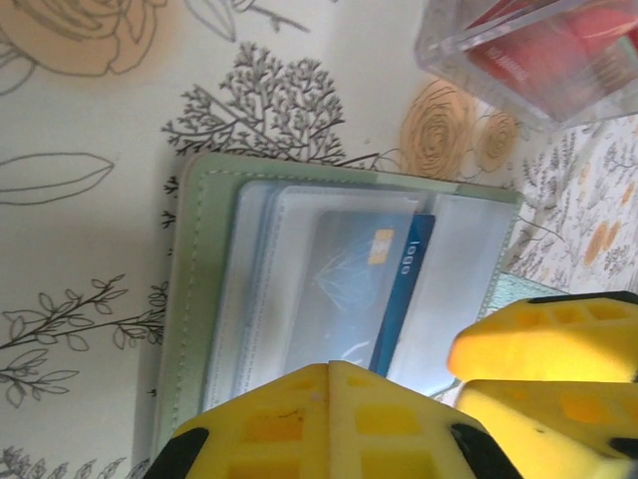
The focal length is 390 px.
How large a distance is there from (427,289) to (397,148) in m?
0.059

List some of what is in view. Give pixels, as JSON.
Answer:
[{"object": "clear box", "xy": [518, 51]}]

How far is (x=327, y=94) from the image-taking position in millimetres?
97

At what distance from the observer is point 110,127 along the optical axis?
69 millimetres

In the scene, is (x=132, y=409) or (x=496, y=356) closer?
(x=132, y=409)

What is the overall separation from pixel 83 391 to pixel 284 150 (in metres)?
0.070

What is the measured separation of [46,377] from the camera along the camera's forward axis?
7.7 cm

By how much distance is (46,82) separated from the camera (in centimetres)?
6.1

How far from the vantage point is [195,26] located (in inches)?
2.85

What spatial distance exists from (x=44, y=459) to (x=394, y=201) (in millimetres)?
105

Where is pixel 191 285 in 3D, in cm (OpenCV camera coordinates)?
(-3.0, 1.1, 9.0)

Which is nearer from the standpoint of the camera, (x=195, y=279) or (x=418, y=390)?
(x=195, y=279)

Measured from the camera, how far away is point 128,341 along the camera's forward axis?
8.5 cm

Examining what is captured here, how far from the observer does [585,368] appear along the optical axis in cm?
12.3

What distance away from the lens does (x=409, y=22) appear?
0.345ft

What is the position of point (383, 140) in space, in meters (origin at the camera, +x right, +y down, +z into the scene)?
(0.018, -0.030, 0.115)

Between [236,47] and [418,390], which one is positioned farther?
[418,390]

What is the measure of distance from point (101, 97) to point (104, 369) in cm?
5.7
